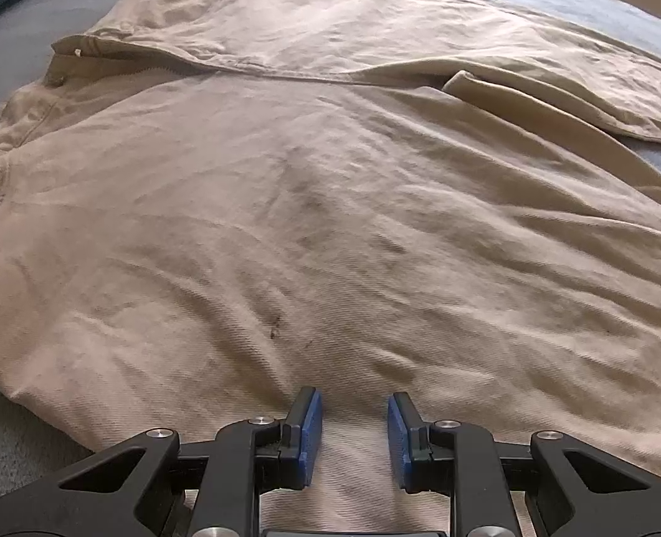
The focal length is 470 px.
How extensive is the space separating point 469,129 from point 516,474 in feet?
0.61

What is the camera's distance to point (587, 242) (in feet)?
0.62

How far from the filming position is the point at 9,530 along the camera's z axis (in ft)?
0.17

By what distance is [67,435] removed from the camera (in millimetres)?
129

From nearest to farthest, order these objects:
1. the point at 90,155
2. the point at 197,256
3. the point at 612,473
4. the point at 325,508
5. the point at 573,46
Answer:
1. the point at 612,473
2. the point at 325,508
3. the point at 197,256
4. the point at 90,155
5. the point at 573,46

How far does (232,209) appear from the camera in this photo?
0.18m

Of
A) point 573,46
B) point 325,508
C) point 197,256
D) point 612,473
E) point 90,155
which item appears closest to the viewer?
point 612,473

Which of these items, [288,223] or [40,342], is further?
[288,223]

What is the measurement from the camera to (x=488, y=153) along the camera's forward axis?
0.714 feet

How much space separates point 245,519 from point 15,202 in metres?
0.19

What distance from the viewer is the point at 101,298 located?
0.16 m

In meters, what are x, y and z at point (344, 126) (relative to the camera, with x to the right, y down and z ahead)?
(0.006, -0.070, 0.222)

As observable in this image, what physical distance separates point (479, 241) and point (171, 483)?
150 mm

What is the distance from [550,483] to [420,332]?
0.296 ft

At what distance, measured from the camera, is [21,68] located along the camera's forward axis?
0.29 m

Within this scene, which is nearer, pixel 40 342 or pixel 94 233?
pixel 40 342

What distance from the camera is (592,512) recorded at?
0.188 feet

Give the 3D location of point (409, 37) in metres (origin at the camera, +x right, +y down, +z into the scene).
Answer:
(0.055, -0.168, 0.303)

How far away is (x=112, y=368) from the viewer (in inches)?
5.54

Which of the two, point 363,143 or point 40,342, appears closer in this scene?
point 40,342

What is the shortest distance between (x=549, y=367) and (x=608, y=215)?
9.8 centimetres

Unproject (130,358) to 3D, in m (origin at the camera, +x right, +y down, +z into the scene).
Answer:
(-0.067, 0.030, 0.144)

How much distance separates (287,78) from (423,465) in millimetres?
221
